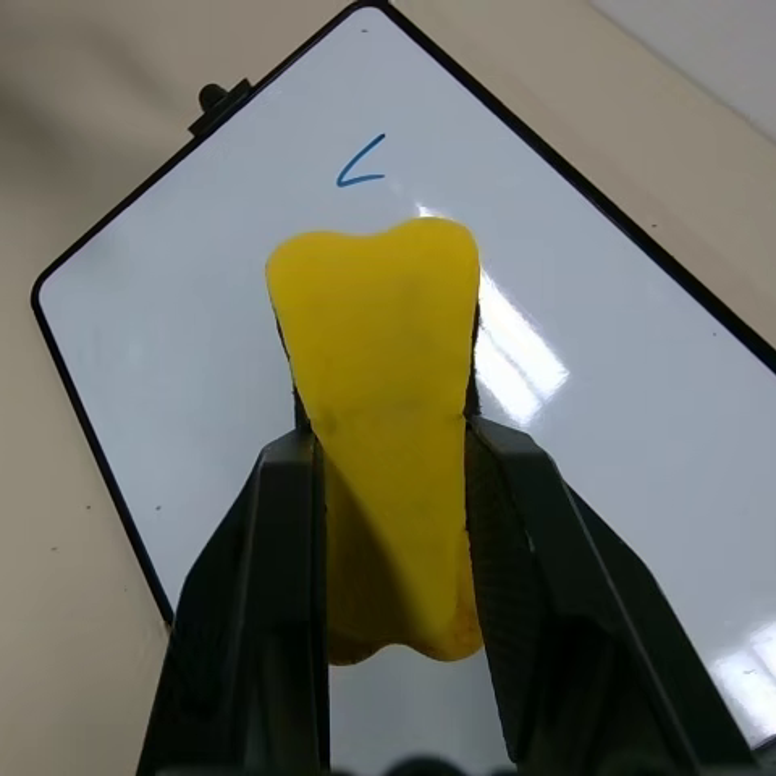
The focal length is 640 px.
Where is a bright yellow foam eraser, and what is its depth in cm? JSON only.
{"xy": [374, 311], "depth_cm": 9.6}
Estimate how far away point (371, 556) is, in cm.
8.9
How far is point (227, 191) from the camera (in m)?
0.266
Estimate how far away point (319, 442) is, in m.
0.092
